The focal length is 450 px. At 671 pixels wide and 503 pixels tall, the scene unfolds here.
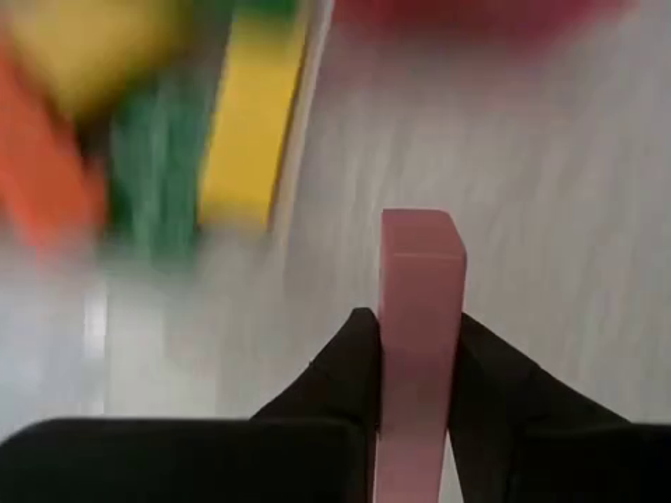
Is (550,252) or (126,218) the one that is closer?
(126,218)

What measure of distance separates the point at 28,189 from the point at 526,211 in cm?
19.3

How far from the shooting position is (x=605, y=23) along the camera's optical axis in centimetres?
21.8

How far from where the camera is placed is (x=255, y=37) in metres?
0.155

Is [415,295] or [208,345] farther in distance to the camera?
[208,345]

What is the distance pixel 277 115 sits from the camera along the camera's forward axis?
0.522 ft

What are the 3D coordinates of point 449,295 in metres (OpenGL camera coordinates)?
(0.021, -0.008, -0.082)

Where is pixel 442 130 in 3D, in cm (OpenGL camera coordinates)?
(4.9, 5.5, -20.4)

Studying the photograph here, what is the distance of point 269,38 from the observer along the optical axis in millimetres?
156

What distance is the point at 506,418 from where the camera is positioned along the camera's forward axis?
0.195 ft

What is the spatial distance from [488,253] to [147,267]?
0.484 feet

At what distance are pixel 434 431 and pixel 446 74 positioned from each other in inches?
6.56

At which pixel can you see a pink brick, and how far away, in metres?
[422, 266], 0.080 metres

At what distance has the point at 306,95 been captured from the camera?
0.194 metres

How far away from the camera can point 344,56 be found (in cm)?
19.8

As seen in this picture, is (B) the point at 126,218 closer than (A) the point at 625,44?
Yes

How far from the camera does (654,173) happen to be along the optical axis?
0.719ft

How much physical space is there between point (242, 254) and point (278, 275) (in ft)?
0.057
